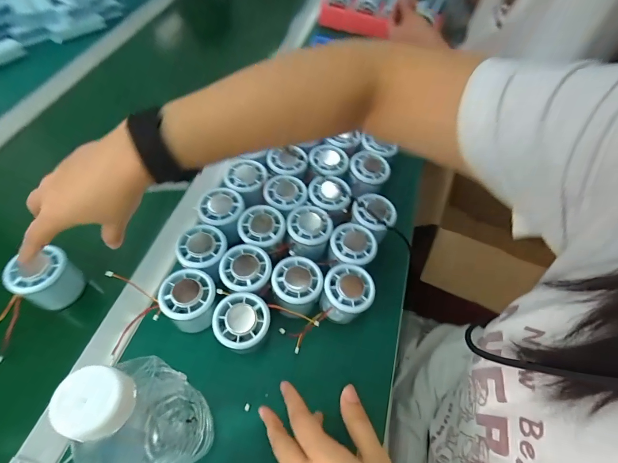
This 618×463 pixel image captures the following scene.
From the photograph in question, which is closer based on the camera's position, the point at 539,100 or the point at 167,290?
the point at 539,100

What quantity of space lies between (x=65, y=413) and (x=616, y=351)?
27.5 cm

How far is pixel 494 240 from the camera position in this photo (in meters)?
0.588

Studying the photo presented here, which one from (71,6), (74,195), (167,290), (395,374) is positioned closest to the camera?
(74,195)

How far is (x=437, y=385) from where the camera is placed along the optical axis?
451 millimetres

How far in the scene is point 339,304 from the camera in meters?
0.376

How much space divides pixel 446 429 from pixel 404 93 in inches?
13.04

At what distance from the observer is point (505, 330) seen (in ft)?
0.917

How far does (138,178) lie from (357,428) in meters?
0.264

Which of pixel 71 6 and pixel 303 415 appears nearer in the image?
pixel 303 415

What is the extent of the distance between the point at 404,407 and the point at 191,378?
277 mm

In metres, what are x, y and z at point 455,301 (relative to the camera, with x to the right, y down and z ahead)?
(0.257, 0.123, 0.600)

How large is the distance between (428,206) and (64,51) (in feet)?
2.619

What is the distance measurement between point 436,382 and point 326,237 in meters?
0.244

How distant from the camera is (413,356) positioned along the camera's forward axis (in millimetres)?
555

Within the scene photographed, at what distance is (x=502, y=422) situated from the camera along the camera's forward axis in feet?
0.835

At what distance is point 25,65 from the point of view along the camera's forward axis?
2.208ft

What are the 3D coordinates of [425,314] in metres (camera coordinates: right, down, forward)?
(0.215, 0.152, 0.630)

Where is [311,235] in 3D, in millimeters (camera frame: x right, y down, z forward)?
(3, 5, 420)

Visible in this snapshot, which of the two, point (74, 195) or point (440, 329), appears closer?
point (74, 195)

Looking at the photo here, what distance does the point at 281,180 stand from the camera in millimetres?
463

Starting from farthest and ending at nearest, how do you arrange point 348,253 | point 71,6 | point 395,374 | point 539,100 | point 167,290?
point 71,6 → point 395,374 → point 348,253 → point 167,290 → point 539,100

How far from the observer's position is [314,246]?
1.373ft
